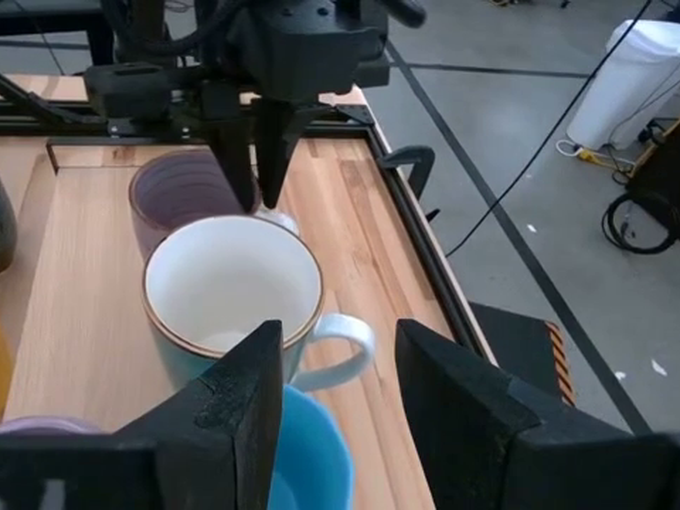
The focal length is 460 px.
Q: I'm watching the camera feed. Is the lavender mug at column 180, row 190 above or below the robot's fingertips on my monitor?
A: Above
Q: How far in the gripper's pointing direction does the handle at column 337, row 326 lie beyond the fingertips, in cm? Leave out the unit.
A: 12.9
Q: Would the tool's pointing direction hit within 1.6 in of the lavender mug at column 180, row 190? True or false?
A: False
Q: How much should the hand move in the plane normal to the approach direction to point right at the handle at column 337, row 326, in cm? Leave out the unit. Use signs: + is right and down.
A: 0.9, 6.9
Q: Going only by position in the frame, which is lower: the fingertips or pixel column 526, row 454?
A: Pixel column 526, row 454
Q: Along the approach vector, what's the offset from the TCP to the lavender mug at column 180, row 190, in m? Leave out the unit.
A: 0.225
